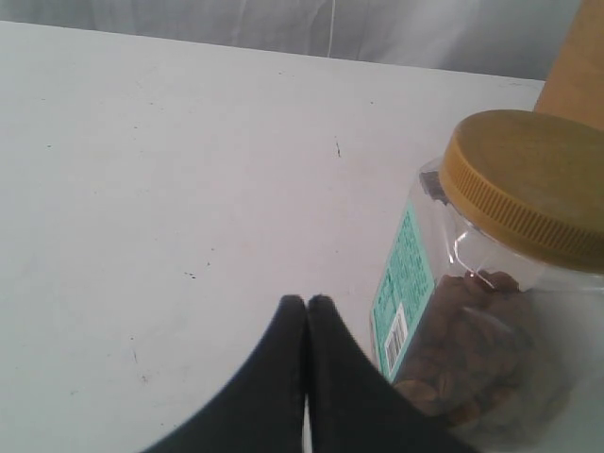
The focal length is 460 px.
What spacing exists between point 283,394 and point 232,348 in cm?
22.0

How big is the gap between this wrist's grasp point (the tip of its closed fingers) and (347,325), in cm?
19.7

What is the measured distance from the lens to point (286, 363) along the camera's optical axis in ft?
0.274

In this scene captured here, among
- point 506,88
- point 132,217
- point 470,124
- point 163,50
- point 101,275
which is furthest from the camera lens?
point 506,88

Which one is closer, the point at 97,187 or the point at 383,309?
the point at 383,309

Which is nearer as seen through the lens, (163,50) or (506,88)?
(163,50)

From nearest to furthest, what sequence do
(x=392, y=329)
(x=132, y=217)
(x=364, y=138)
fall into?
(x=392, y=329), (x=132, y=217), (x=364, y=138)

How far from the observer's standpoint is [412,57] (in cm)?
76.0

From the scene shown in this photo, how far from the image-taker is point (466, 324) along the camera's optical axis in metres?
0.196

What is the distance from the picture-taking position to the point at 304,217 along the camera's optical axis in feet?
1.282

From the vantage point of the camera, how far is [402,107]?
0.591 m

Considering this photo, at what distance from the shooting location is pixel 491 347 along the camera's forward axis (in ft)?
0.652

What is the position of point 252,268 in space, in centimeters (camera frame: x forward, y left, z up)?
(33.7, 3.5, -4.6)

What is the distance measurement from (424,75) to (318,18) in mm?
190

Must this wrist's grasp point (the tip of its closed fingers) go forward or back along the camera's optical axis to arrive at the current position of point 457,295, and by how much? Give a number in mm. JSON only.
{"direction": "forward", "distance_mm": 72}

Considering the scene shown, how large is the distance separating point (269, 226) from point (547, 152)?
22.4 cm

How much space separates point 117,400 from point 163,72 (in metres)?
0.431

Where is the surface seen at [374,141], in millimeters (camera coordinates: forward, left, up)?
(513, -81, 71)

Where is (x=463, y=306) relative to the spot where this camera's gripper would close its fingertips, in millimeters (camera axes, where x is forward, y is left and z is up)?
(73, -65, -10)

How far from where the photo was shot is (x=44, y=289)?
300 millimetres

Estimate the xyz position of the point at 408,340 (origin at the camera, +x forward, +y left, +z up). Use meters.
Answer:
(0.225, -0.052, -0.065)

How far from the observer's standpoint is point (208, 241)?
353mm

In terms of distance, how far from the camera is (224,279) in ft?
1.067

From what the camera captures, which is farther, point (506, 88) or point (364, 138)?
point (506, 88)

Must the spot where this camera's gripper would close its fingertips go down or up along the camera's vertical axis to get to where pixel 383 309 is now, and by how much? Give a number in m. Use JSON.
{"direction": "down", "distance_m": 0.030}

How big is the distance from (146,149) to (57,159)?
0.075 m

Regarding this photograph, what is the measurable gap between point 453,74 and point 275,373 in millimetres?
707
